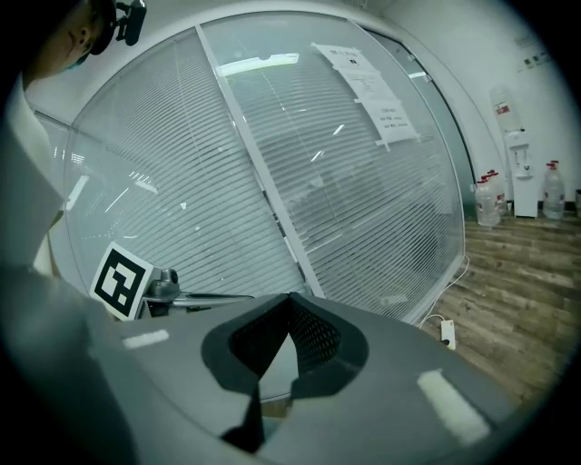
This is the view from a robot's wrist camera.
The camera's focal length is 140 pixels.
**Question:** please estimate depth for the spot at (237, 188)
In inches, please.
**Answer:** It's about 16.8 in away.

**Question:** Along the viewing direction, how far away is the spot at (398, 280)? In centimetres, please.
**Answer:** That's 55.9 cm.

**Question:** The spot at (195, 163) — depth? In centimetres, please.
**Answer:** Looks like 39.8 cm.

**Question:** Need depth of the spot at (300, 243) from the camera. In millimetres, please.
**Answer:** Roughly 432 mm from the viewpoint.

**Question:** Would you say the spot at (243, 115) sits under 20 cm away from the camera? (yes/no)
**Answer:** No

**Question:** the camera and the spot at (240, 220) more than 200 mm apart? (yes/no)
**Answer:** Yes

